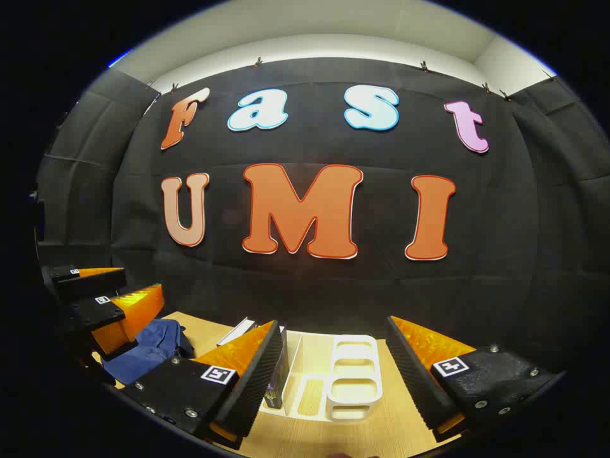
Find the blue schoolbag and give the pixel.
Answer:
(149, 356)

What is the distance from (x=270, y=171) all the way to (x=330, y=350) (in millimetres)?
575

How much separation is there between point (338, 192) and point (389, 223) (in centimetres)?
17.4

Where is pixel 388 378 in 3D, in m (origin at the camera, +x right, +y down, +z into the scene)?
(0.221, 0.476, 0.385)

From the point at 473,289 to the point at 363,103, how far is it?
82.1cm

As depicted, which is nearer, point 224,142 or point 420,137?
point 420,137

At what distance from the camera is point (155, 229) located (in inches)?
28.08

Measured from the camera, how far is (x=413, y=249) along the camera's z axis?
0.535m

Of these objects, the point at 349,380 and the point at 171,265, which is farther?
the point at 171,265

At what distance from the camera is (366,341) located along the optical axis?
387 mm

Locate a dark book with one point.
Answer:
[276,375]

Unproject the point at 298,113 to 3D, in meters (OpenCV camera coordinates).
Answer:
(-0.029, -0.417, 0.553)

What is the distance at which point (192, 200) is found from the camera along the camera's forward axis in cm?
64.7

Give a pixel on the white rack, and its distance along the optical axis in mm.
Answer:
[355,375], 289 mm

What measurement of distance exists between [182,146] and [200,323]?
2.713 ft

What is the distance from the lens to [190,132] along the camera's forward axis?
63.3cm

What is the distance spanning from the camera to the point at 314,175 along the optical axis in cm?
55.2

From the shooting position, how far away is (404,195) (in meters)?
0.520

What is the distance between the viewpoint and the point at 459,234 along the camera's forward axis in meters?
0.504

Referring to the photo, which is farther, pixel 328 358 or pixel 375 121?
pixel 375 121
